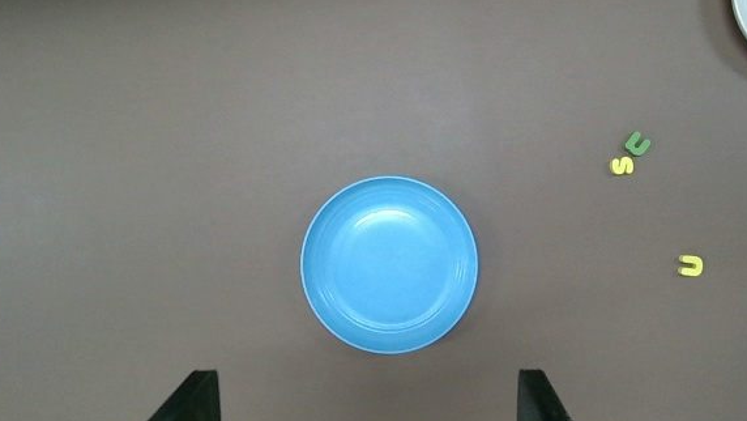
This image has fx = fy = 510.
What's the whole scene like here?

It's a sparse view from above of a plain grey-brown surface with a shiny blue plate near the middle. A few little green and yellow letter-like pieces lie off to the right, and the edge of something pale peeks in at the top right corner. Two dark gripper tips poke in from the bottom.

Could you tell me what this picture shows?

A round blue plate sits on a plain grey-brown surface, with three small green and yellow letter-shaped pieces to its right and two dark gripper tips at the bottom edge.

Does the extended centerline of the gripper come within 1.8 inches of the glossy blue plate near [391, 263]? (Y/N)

N

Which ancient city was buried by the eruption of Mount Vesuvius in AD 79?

Pompeii

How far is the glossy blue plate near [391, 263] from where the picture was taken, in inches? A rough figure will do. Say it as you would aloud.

Twenty-three inches

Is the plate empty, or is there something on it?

It's empty.

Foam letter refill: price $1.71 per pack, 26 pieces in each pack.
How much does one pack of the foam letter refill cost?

$1.71

